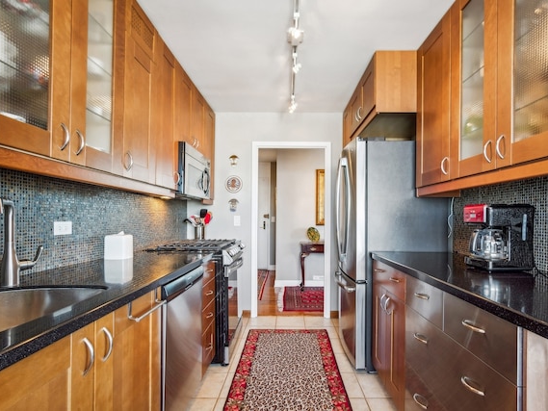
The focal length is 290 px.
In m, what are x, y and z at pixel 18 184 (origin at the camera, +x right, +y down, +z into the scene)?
(-1.16, -0.10, 1.40)

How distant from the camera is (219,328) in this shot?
2.43 meters

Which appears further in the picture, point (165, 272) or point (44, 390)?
point (165, 272)

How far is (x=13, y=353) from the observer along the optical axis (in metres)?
0.68

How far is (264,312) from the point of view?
368 centimetres

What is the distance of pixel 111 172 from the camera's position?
1555 mm

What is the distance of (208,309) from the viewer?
222cm

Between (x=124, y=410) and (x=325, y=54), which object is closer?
(x=124, y=410)

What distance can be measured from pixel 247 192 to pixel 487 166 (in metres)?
2.58

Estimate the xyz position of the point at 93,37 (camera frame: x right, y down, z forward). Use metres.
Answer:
(-0.85, -0.80, 1.44)

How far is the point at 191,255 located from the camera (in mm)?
2108

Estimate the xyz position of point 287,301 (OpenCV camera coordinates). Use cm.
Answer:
(20, 136, 412)

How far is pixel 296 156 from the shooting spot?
5139 mm

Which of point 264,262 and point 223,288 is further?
point 264,262

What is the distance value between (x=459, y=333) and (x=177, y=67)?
2598 millimetres

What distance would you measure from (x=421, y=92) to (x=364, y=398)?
2197 millimetres

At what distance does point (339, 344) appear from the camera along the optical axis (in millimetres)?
2804

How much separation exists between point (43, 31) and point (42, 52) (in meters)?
0.08

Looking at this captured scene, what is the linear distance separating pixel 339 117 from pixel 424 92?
1.52 meters

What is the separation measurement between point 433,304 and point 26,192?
1980 millimetres

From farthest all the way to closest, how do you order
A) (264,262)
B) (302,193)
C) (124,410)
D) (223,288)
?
(264,262) → (302,193) → (223,288) → (124,410)

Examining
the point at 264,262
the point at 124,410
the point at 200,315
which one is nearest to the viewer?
the point at 124,410

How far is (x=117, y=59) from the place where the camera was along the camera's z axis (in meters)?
1.61
